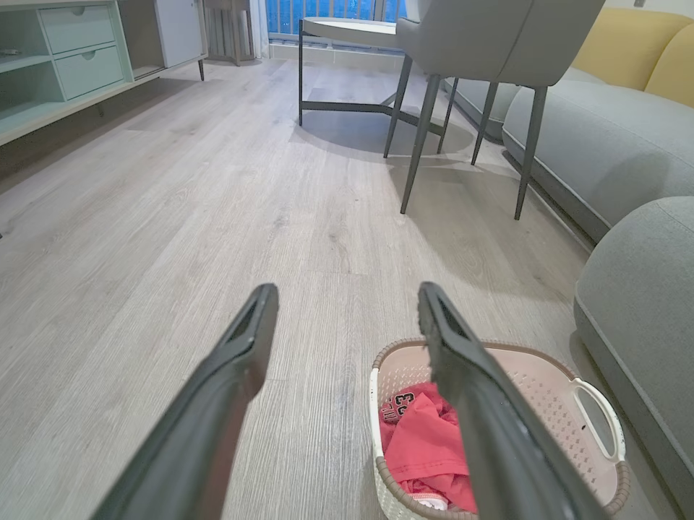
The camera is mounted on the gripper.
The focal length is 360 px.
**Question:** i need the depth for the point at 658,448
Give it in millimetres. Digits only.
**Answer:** 472

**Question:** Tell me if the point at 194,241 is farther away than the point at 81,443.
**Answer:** Yes.

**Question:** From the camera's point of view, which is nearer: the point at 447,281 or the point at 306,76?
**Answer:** point at 447,281

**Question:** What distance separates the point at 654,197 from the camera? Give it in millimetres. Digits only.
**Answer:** 793

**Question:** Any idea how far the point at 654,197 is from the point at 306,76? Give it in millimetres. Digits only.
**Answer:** 2535

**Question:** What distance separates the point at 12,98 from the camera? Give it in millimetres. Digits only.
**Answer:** 1253

